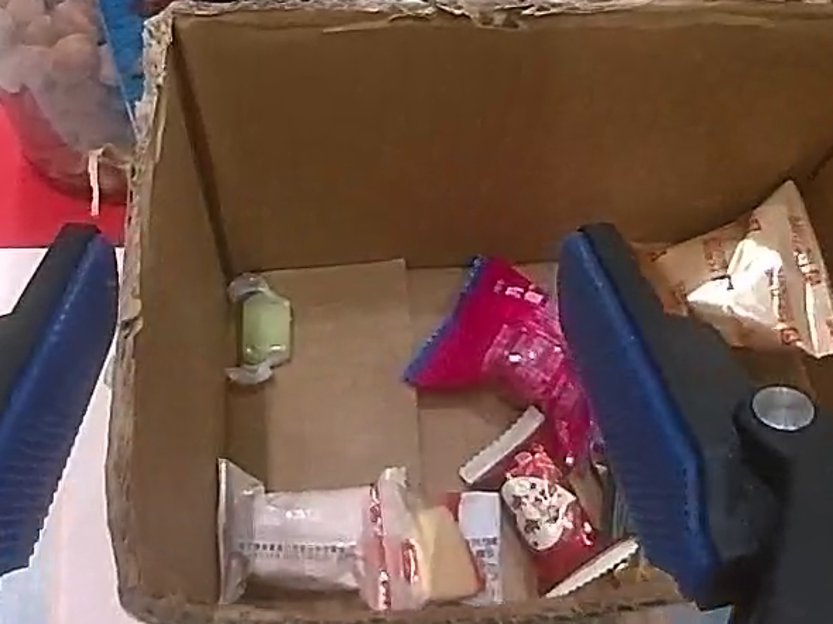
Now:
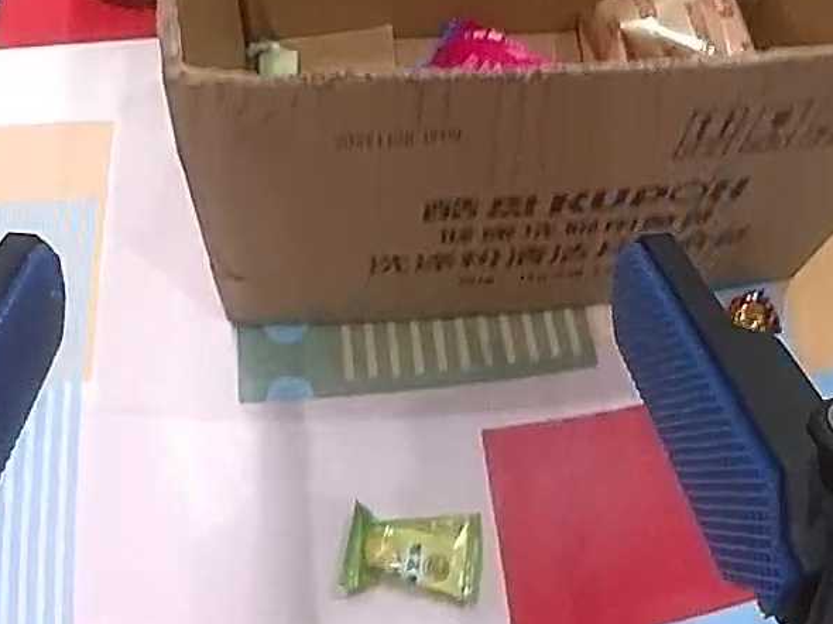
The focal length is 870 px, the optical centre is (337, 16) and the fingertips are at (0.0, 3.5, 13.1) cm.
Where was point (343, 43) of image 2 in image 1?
[344, 281]
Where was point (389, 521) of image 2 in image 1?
out of view
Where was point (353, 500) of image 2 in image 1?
out of view
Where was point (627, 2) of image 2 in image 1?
[695, 256]
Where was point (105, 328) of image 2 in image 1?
out of view
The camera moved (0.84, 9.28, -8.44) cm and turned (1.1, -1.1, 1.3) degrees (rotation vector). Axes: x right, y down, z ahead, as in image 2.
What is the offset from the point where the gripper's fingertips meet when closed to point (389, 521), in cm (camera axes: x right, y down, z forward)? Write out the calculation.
In image 1: out of view, so can't triangulate
Depth by eye ≈ 25.0 cm
Right of the camera ≈ 1.7 cm
Down from the camera ≈ 16.5 cm
Offset = (right, down, depth) - fingertips = (1.7, 16.5, 25.0) - (0.0, 3.5, 13.1) = (1.7, 13.0, 11.9) cm
Between the fingers? no
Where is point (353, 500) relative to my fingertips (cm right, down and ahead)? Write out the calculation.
In image 1: out of view, so can't triangulate
Depth by eye ≈ 26.7 cm
Right of the camera ≈ 0.6 cm
Down from the camera ≈ 16.7 cm
Offset = (right, down, depth) - fingertips = (0.6, 16.7, 26.7) - (0.0, 3.5, 13.1) = (0.6, 13.2, 13.6) cm
Between the fingers? no
